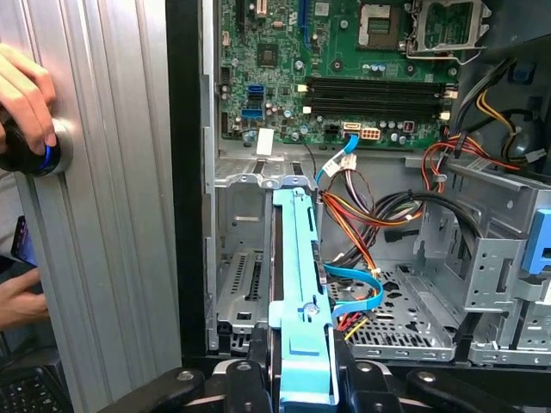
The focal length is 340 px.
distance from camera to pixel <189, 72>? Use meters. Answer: I'd say 0.206 m.
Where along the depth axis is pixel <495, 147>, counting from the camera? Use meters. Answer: Its depth is about 0.375 m.
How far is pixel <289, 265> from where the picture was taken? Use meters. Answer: About 0.164 m from the camera.
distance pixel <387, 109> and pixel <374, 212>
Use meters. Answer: It's about 0.108 m.
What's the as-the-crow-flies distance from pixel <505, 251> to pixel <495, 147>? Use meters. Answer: Roughly 0.179 m.
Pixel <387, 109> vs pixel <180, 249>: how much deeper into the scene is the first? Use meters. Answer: Pixel <387, 109> is 0.116 m farther back.
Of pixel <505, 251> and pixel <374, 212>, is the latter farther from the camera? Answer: yes
